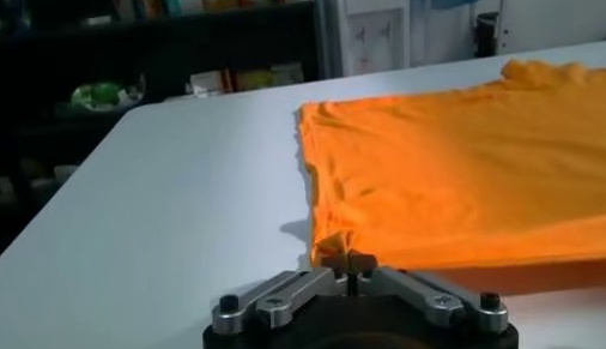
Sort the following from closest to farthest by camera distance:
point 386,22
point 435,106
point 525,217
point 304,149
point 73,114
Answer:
point 525,217 < point 304,149 < point 435,106 < point 386,22 < point 73,114

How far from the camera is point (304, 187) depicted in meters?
0.41

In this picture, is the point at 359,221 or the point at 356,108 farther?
the point at 356,108

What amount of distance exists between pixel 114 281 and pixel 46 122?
5.760ft

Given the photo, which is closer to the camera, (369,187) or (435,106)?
(369,187)

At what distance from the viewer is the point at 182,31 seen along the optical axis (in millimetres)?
1823

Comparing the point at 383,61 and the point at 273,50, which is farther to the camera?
the point at 273,50

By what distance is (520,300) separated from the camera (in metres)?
0.25

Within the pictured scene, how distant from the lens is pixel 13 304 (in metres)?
0.32

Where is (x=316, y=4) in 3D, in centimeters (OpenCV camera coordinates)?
(5.9, -71.2, 162.7)

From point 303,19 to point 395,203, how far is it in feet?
5.43

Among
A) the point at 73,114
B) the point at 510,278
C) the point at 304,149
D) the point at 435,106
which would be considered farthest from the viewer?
the point at 73,114

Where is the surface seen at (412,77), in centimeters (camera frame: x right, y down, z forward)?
(19.5, -17.2, 68.3)

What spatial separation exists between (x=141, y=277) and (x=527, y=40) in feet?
7.63

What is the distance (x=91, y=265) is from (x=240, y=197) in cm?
14.3

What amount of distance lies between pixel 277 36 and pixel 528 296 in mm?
1793

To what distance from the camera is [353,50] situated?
1605 mm

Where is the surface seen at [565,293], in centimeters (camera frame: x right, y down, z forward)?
(17.3, 7.8, 24.7)

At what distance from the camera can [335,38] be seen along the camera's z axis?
63.55 inches

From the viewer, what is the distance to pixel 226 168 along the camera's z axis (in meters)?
0.47

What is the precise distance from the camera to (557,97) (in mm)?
517

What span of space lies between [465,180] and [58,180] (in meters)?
2.03

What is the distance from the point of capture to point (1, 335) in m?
0.29
